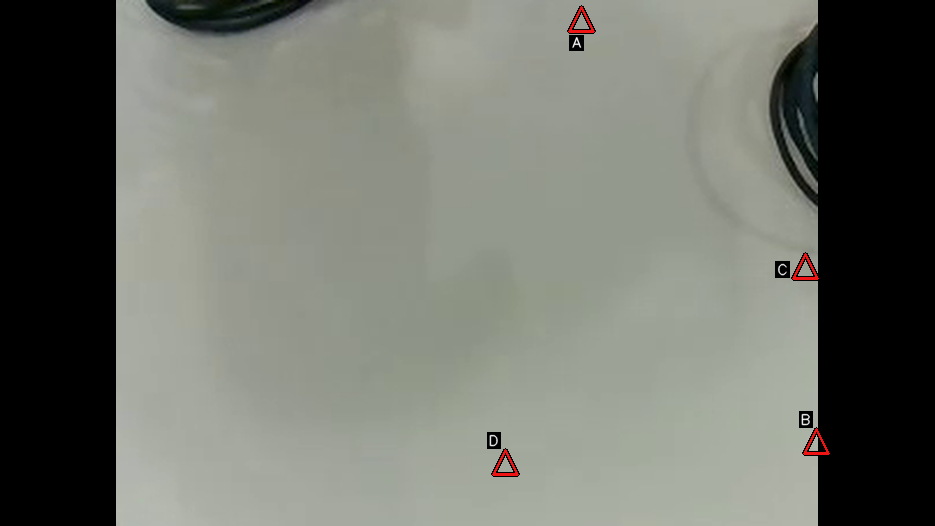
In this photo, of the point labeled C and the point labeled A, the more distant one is the point labeled A.
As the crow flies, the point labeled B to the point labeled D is fourteen centimetres.
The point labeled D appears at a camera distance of thirty-six centimetres.
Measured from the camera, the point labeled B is thirty-four centimetres away.
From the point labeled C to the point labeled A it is seventeen centimetres.
